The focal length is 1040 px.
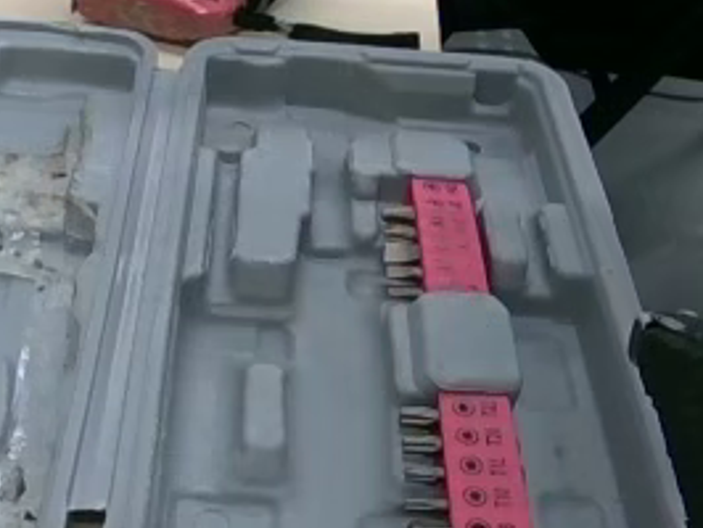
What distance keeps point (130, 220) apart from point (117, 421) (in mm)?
67

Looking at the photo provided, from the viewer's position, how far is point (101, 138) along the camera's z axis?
0.974 feet

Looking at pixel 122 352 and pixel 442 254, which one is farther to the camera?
pixel 442 254

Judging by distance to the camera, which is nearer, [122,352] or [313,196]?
[122,352]

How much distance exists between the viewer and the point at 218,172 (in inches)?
11.62

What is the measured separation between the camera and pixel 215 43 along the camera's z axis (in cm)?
32.8

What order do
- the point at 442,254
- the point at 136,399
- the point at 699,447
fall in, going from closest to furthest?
the point at 699,447 < the point at 136,399 < the point at 442,254

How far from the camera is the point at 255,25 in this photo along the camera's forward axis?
0.370 meters

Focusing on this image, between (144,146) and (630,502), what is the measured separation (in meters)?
0.158

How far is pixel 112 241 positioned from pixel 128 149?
0.120ft

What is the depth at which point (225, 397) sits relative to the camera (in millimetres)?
239

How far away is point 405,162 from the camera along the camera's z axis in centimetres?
29.7

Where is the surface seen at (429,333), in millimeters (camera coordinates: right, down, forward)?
(17, 16, 247)

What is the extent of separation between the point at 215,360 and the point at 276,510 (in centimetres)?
4.3

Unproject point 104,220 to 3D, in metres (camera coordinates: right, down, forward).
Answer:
(-0.066, -0.012, 0.271)

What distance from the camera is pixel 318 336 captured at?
0.844 feet

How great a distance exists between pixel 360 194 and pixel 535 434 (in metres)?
0.086

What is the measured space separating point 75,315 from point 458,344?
0.094m

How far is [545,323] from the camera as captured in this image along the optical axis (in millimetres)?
270

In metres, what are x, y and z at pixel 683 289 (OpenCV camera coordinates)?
(0.118, 0.009, 0.393)

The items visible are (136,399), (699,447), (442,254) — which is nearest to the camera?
(699,447)

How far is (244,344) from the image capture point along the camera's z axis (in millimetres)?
251
